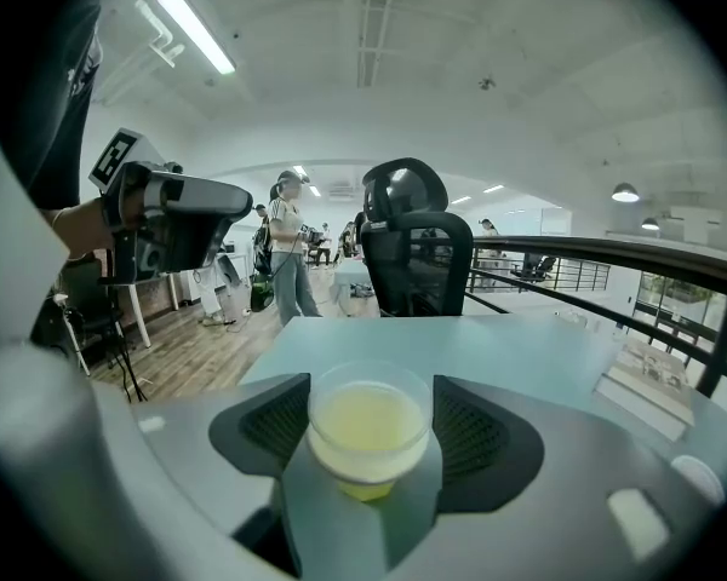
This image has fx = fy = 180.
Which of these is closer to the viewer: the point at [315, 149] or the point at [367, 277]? point at [367, 277]
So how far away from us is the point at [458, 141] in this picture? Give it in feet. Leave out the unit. 7.3
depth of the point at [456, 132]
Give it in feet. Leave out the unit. 7.1
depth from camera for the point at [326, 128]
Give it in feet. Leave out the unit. 7.1
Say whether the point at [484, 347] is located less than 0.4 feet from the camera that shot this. No
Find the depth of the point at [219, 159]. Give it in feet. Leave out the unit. 7.1
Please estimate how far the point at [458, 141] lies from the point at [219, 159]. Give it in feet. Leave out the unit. 12.7
